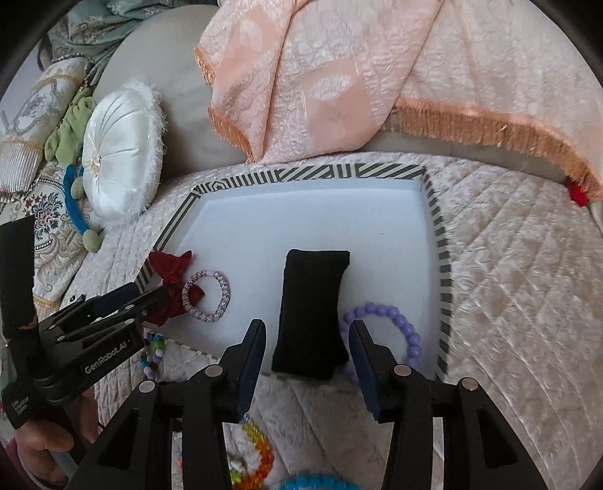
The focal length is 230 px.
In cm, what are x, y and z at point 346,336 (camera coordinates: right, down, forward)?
(3.3, 5.3, 17.2)

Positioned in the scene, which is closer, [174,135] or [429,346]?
[429,346]

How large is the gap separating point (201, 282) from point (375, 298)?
188 millimetres

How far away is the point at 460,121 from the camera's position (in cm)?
21.0

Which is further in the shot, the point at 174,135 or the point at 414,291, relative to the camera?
the point at 174,135

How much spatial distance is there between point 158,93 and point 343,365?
61.3cm

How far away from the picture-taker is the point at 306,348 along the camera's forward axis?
15.3 centimetres

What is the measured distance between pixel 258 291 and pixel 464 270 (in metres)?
0.20

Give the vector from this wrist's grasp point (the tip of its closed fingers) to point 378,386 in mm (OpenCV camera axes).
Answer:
(26, 6, -58)

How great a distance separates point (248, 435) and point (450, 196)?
0.32 meters

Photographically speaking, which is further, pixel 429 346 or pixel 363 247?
pixel 363 247

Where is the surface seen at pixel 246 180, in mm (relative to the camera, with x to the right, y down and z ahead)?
(-80, -122, 302)

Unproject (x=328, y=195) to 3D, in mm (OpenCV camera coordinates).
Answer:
(31, -88, 276)

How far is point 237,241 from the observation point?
27.2cm

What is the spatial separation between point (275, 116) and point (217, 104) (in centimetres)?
10.5

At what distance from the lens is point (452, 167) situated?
25.9cm

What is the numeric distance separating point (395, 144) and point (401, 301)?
0.25 meters

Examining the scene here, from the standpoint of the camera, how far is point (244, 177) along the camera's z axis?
0.30 m

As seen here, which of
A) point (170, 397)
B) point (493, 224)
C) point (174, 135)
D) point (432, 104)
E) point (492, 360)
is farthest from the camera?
point (174, 135)

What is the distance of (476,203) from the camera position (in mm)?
213

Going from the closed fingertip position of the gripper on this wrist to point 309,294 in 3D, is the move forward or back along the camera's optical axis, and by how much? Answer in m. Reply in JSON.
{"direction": "forward", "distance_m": 0.042}

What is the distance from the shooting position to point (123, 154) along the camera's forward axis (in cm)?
33.7

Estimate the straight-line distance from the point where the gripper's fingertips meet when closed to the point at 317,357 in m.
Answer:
0.03

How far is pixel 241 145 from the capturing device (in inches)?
15.49

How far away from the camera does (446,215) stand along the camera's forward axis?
218mm

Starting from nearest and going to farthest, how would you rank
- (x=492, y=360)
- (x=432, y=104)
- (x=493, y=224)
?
(x=492, y=360)
(x=493, y=224)
(x=432, y=104)

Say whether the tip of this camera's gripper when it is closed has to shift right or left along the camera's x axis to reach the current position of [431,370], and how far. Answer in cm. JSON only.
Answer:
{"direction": "right", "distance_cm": 8.7}
